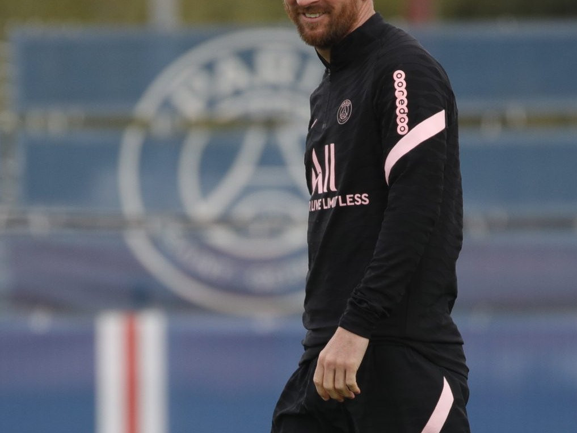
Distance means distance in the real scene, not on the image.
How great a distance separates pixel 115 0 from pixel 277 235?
4089cm

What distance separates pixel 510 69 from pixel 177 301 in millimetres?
2120

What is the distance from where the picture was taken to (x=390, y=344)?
6526mm

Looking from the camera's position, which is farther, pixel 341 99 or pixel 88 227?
pixel 88 227

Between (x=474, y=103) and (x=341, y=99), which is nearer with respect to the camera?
(x=341, y=99)

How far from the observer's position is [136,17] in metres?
53.2

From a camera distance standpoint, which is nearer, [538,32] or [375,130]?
[375,130]

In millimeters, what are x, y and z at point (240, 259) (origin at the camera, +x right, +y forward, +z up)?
(-252, 13453, -222)

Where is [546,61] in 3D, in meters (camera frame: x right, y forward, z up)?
(1.34, 13.37, 0.80)

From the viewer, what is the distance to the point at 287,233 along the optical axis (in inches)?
529

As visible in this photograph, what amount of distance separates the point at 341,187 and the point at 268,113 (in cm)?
699

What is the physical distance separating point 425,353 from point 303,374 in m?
0.42

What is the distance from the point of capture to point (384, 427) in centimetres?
650

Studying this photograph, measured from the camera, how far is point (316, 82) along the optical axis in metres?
13.6

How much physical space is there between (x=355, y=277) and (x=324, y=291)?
15 centimetres

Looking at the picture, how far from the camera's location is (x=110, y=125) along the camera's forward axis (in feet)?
45.3

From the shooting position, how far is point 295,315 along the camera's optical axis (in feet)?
43.2

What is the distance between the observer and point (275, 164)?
13525 mm

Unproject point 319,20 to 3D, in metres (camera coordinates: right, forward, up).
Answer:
(0.08, 6.60, 0.50)

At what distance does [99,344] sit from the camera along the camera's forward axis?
12.5m

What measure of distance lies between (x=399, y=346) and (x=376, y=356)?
7 cm
